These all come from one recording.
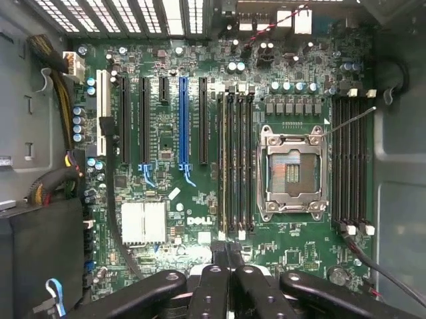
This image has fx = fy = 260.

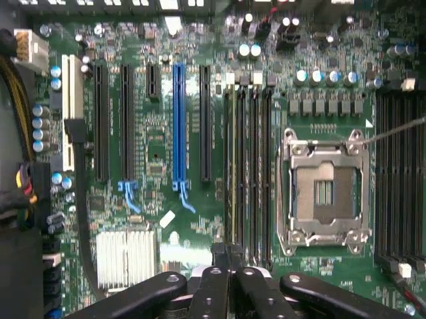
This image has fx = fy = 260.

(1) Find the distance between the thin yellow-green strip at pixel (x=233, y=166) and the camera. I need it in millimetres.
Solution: 210 mm
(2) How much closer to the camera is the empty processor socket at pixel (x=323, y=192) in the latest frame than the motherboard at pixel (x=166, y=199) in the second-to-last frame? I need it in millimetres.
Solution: 67 mm
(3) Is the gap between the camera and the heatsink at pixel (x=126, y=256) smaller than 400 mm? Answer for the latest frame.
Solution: yes
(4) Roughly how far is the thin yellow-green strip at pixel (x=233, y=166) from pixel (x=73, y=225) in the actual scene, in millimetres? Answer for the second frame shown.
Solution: 138 mm
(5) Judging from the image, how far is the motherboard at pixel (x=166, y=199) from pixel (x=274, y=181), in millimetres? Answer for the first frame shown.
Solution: 117 mm
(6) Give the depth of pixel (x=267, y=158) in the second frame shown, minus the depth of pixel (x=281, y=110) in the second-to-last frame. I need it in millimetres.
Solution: -66 mm
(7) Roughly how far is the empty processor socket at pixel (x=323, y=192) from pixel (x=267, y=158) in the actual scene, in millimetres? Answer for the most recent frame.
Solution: 53 mm
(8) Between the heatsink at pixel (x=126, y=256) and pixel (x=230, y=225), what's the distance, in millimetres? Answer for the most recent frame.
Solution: 85 mm
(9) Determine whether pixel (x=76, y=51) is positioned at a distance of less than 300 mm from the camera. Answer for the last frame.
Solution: yes
